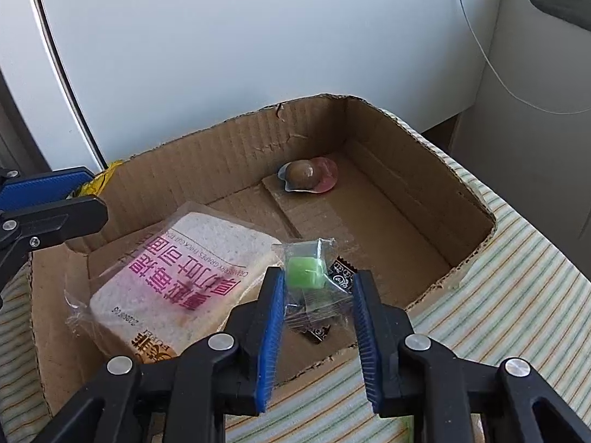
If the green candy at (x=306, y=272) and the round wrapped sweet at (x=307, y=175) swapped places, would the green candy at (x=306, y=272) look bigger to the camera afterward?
no

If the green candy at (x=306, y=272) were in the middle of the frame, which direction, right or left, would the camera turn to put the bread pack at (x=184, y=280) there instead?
left

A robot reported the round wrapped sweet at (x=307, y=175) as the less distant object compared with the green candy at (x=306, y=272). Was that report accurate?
no

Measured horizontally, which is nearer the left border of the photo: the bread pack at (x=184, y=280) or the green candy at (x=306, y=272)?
the bread pack

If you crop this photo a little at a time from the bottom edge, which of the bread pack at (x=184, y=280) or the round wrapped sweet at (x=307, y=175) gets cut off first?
the bread pack

